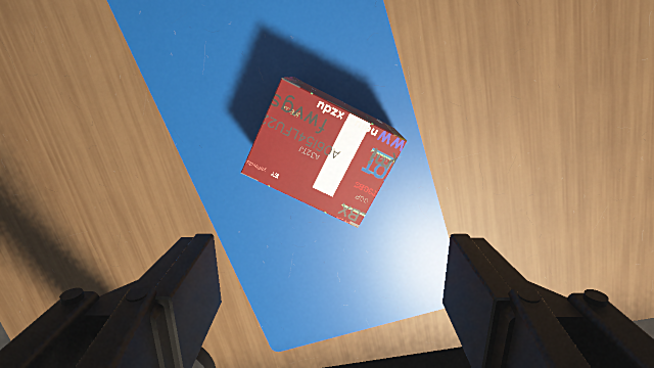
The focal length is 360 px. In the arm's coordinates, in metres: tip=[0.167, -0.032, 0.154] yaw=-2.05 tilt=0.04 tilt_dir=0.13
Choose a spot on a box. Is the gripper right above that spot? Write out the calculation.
Box: pixel (322, 151)
Spot straight below the gripper: (336, 158)
Offset right in the image ≈ -0.011 m
Offset up in the image ≈ 0.006 m
Image right, in the arm's axes = (cos(yaw), sin(yaw)) = (cos(-2.05), sin(-2.05)) = (-0.461, -0.887)
Image up, in the arm's axes = (-sin(yaw), cos(yaw)) = (0.887, -0.461)
Move = offset right × image right + offset up × image up = -0.011 × (-0.461, -0.887) + 0.006 × (0.887, -0.461) = (0.010, 0.007) m
Goal = tip + move = (0.167, -0.032) + (0.010, 0.007) = (0.177, -0.025) m
Distance to move = √(0.010² + 0.007²) = 0.012 m
Lined up (within 0.02 m)? 0.012 < 0.02, so yes
